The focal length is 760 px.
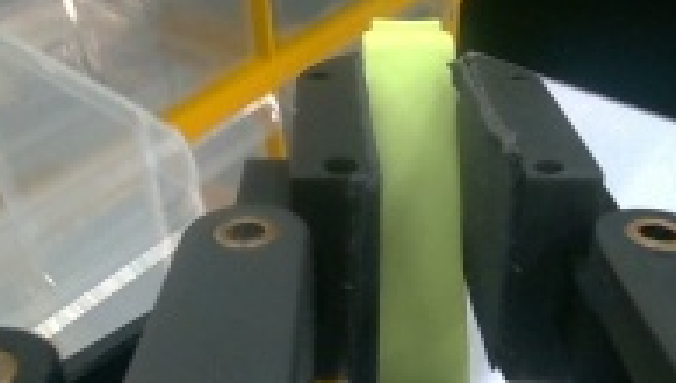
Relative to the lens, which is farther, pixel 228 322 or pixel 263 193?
pixel 263 193

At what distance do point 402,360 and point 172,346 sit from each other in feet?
0.153

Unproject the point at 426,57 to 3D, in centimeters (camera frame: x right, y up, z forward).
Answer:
(1.3, 2.0, 11.0)

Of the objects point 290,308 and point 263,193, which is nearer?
point 290,308

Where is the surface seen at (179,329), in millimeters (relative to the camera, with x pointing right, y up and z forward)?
(-14, -12, 66)

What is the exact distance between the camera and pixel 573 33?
664mm

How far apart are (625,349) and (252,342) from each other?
0.113ft

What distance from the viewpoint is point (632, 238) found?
7.7 centimetres

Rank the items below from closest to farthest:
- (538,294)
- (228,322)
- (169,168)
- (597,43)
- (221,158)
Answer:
(228,322), (538,294), (169,168), (221,158), (597,43)

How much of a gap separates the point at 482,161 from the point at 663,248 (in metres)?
0.026

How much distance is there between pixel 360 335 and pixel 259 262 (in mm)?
21

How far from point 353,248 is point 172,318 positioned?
0.025m

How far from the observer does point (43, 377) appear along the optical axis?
0.206ft

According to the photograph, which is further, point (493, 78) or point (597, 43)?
point (597, 43)

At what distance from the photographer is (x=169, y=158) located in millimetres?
120

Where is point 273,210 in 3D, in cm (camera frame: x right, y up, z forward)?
(-0.7, -0.2, 8.2)

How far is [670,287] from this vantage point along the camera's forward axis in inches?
2.74

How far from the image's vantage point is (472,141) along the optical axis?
0.100 metres

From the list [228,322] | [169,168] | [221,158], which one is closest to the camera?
[228,322]

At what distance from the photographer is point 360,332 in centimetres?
8.9

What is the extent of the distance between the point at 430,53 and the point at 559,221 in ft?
0.123

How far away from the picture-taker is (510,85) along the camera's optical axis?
10.4 cm

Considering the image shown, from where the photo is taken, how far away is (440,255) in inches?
4.07
